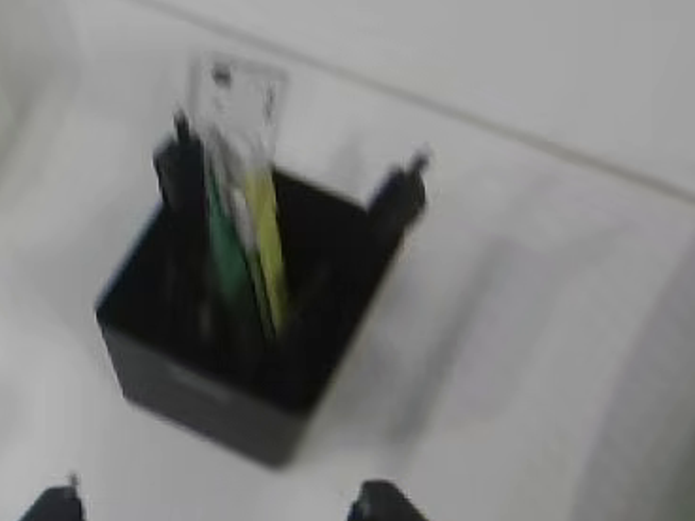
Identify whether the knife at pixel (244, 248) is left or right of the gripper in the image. Right
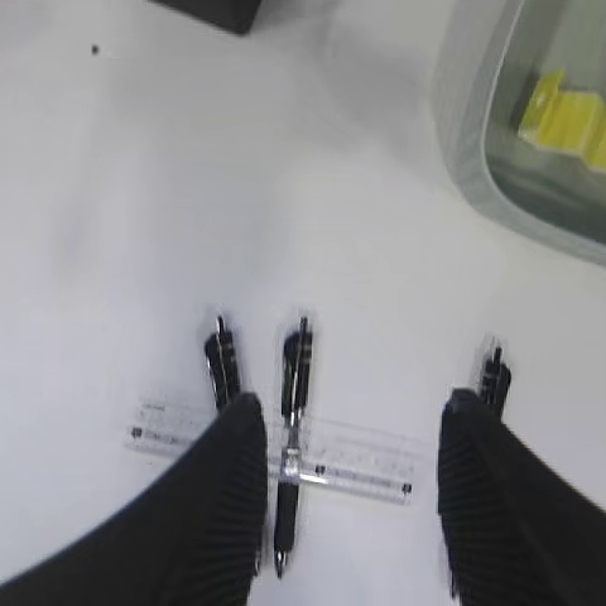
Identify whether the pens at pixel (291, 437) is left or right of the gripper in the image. Left
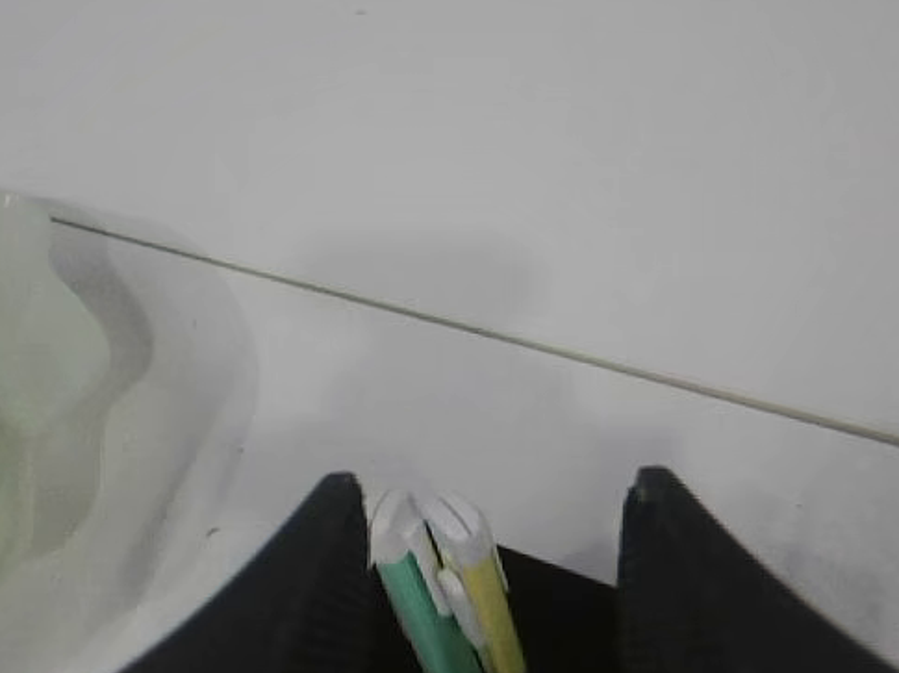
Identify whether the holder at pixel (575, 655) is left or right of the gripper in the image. Right
